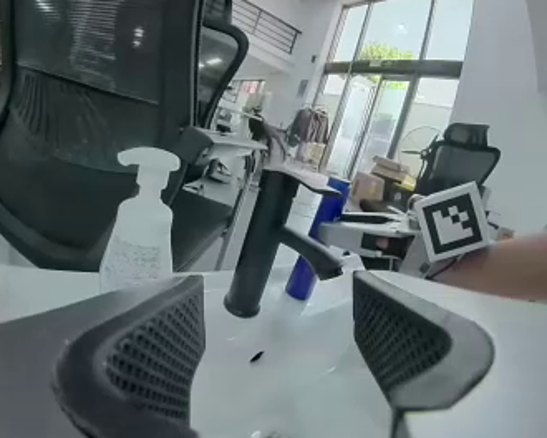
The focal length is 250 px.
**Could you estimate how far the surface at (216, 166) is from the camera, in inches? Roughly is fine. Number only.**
98

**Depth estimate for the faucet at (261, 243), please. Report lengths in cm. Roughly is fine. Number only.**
27

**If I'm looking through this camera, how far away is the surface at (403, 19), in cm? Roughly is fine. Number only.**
357

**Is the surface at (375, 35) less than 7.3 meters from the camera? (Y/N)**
Y.

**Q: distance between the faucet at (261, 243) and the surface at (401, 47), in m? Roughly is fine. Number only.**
5.31

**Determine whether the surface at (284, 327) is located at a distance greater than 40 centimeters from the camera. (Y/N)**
N.

